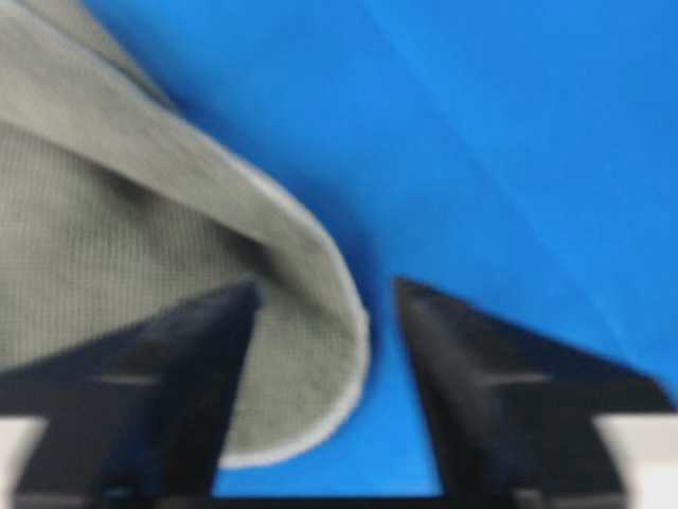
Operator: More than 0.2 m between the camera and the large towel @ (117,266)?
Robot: Yes.
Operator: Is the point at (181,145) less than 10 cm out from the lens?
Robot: No.
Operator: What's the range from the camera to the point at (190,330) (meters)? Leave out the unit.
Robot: 0.11
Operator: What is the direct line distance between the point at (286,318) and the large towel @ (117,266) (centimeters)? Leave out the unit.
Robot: 6
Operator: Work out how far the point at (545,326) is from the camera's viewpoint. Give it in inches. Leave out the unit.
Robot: 10
